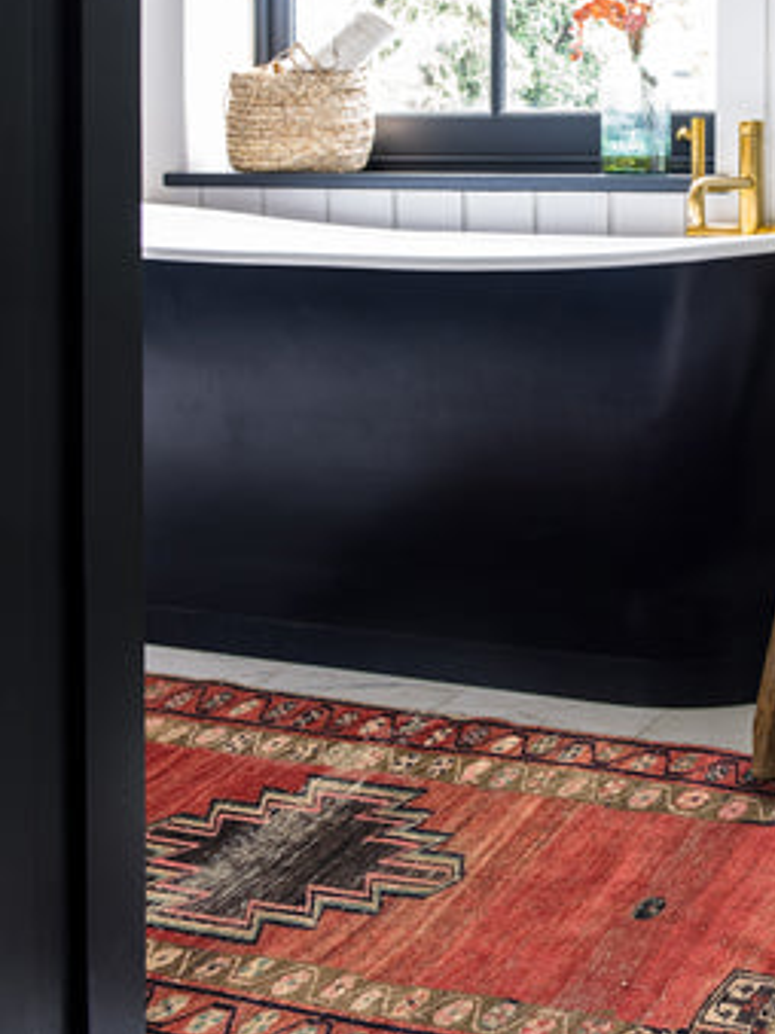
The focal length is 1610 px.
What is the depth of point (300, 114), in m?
3.550
